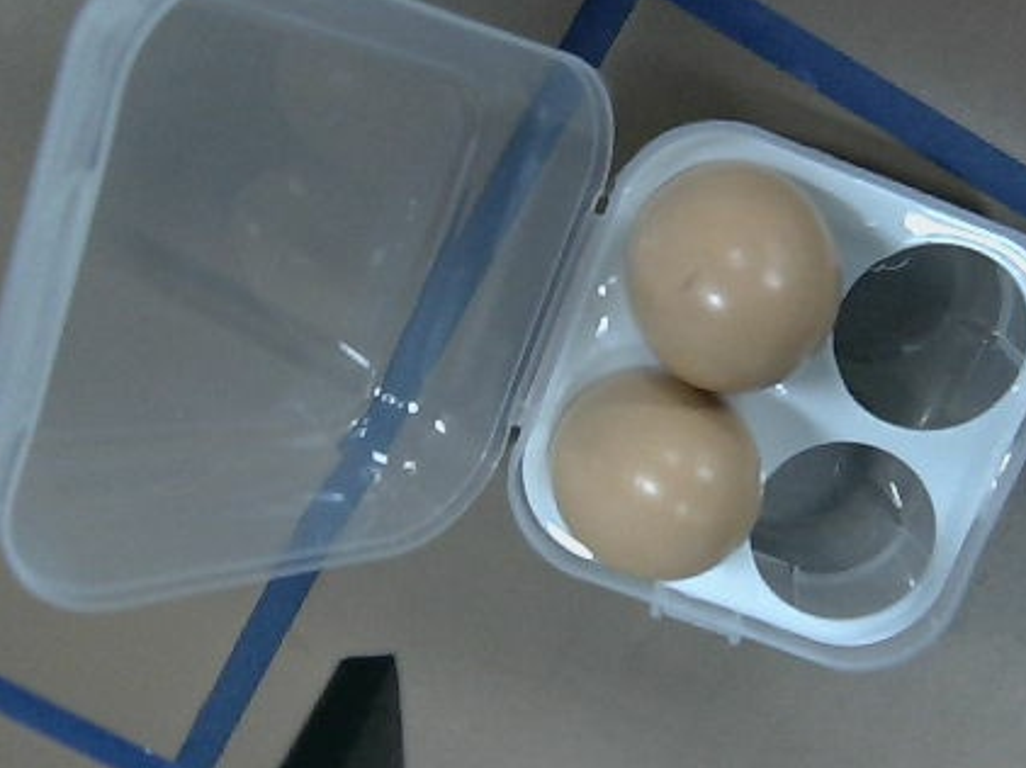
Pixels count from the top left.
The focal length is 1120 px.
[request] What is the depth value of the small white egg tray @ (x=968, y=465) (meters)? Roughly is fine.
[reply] Roughly 0.24 m.
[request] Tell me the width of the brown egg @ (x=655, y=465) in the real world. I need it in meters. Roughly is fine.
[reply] 0.04 m, roughly.
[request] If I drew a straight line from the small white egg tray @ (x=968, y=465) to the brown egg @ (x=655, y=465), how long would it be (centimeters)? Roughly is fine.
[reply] Best guess: 7 cm.
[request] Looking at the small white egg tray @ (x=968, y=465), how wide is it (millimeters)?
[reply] 101 mm wide.
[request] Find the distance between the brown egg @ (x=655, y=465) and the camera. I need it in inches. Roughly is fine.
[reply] 8 in.
